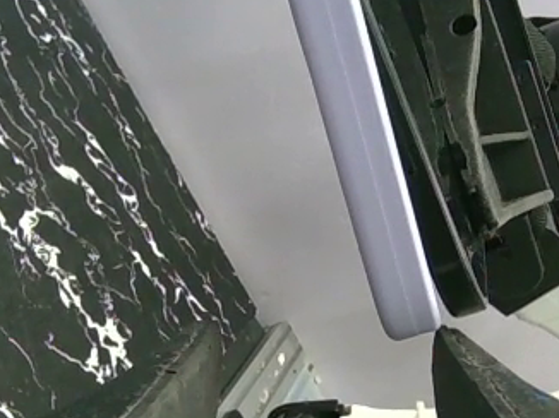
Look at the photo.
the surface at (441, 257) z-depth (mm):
159
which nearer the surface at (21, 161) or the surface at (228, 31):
surface at (21, 161)
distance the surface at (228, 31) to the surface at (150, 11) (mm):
96
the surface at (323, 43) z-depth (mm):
125
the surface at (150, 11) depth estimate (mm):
781
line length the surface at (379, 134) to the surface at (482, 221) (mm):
54
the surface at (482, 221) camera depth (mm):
166
